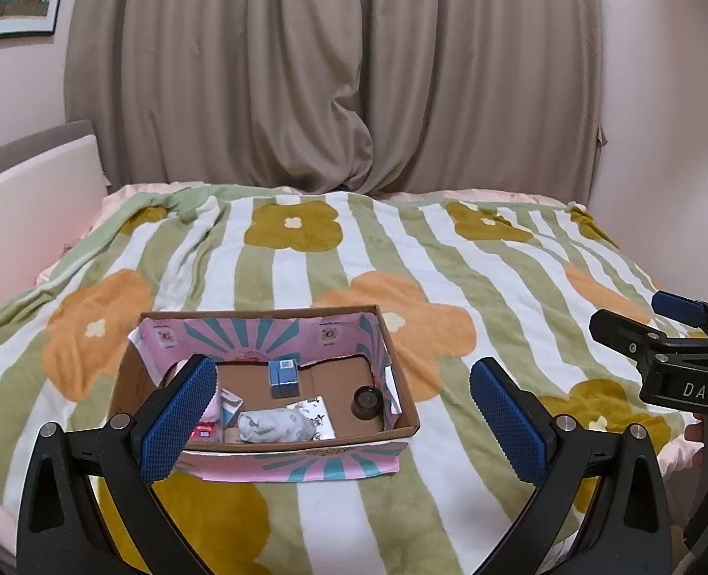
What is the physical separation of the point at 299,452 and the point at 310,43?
1.006 metres

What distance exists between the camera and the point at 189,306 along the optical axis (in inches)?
19.70

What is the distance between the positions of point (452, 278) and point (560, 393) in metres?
0.316

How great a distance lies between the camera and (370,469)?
0.979 feet

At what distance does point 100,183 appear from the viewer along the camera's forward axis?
28.40 inches

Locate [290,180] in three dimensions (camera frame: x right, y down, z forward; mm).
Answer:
(-214, -364, 971)

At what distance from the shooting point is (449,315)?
19.66 inches

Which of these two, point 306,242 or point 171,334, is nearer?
point 171,334

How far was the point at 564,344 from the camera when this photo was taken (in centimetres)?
45.6

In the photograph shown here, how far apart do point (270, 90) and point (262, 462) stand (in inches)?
38.05

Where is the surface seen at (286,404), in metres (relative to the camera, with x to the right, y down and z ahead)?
(-0.086, 0.154, 0.367)

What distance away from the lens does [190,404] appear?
87 millimetres

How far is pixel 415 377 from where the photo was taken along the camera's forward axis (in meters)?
0.407

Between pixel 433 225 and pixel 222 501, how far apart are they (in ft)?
2.591

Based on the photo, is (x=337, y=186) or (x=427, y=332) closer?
(x=427, y=332)

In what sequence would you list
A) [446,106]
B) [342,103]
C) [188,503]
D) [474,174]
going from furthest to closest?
[474,174] → [446,106] → [342,103] → [188,503]

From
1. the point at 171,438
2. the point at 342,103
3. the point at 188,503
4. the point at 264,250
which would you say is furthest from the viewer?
the point at 342,103

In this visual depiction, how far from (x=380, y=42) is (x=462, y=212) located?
61.3 cm

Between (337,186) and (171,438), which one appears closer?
(171,438)

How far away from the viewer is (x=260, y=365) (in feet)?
1.347

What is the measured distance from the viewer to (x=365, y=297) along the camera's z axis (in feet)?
1.777

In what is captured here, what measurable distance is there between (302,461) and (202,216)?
686 millimetres

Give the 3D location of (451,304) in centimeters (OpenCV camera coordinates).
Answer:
(17.6, 3.2, 52.4)
